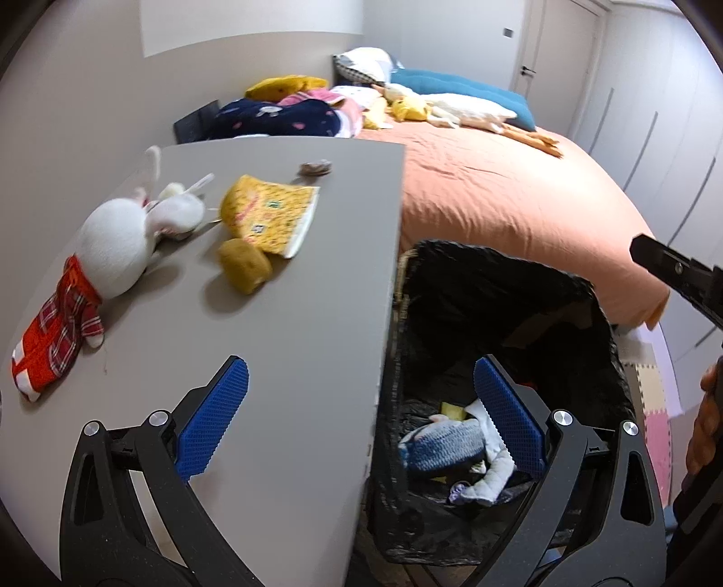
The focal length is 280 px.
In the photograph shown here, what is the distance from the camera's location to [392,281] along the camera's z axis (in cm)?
21.8

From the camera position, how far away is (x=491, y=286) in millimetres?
378

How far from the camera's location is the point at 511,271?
0.358m

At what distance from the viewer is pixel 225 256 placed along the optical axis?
0.184 metres

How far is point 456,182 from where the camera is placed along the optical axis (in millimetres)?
878

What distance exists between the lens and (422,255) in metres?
0.351

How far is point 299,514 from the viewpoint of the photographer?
0.368ft

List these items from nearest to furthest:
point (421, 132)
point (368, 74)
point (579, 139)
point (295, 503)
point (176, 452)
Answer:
point (176, 452), point (295, 503), point (421, 132), point (368, 74), point (579, 139)

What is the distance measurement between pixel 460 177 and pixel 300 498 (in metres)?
1.015

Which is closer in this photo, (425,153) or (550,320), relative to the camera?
(550,320)

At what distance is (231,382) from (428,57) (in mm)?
3020

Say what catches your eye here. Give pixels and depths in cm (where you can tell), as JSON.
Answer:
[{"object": "small grey scrap", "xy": [315, 168], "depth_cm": 30.0}, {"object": "black bag", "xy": [497, 288], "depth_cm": 38.0}, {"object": "grey table", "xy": [293, 343], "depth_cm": 18.0}, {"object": "blue fish toy", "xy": [440, 445], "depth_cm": 33.6}, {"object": "yellow packet", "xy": [272, 214], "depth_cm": 23.6}, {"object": "white rabbit plush", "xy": [118, 244]}]

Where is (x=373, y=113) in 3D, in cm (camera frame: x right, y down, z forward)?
(5.0, -85.6, 117.8)

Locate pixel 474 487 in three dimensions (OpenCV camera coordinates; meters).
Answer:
(0.159, 0.287, 0.300)

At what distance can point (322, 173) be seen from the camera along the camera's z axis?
312 millimetres

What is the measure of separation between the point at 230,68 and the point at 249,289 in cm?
73.6

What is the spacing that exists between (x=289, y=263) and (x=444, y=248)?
211 millimetres

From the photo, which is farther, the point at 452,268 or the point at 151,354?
the point at 452,268
